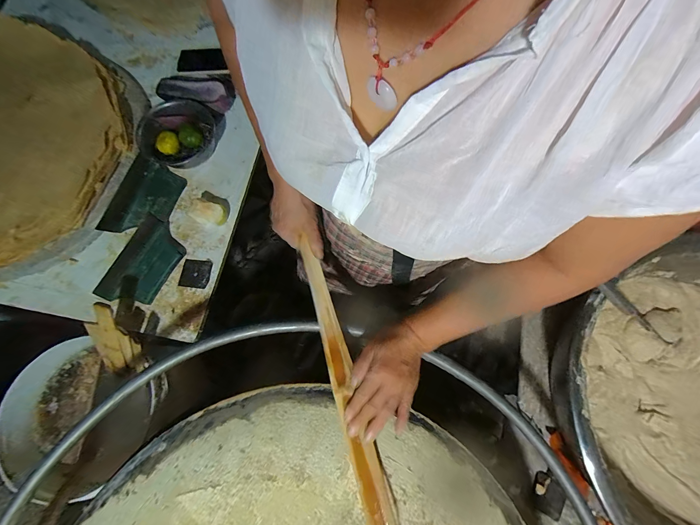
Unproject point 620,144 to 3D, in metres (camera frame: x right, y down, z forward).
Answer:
(0.135, -0.059, 0.151)

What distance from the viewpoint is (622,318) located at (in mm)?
617

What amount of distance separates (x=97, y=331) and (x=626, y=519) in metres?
0.907

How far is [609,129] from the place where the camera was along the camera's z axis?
151 millimetres

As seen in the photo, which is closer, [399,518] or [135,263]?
[399,518]

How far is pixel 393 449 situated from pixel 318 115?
1.363ft

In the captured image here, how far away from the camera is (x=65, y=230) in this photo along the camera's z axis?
0.629 metres

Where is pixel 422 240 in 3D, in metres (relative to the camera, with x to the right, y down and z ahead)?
(0.058, -0.018, 0.239)

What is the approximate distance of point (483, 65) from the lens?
0.473 feet

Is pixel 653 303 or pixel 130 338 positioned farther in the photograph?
pixel 653 303

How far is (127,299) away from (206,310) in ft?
0.550

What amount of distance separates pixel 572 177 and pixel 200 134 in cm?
75.9

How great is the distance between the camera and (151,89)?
769 mm

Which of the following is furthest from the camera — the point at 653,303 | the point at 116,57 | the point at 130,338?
the point at 116,57

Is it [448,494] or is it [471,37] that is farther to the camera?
[448,494]

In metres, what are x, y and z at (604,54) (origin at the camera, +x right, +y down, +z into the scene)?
(0.112, -0.092, 0.133)

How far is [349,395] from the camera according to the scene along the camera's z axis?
41.3 cm

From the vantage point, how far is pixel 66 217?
635 mm

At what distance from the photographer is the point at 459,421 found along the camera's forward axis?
1169 mm

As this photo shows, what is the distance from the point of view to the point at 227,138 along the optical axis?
2.401 ft

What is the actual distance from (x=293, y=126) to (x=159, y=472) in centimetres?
45.9

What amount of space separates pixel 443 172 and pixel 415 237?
0.061 metres

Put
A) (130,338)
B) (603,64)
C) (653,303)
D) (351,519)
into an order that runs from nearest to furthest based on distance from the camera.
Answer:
1. (603,64)
2. (351,519)
3. (130,338)
4. (653,303)
